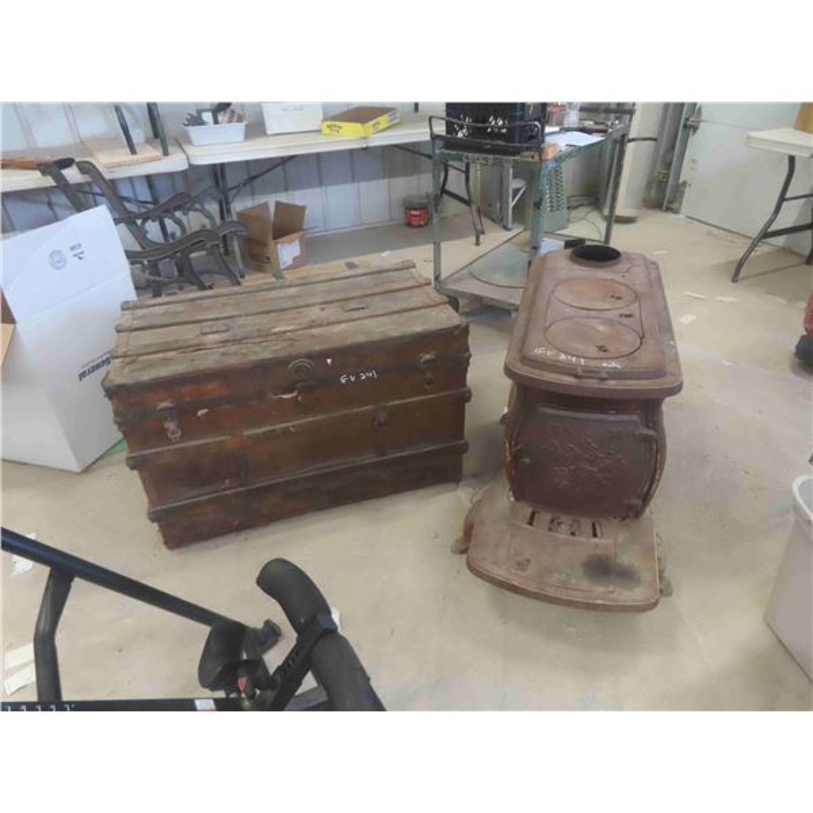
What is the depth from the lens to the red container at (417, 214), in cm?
418.0
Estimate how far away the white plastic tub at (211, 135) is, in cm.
310.0
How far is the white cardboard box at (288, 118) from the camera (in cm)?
327.7
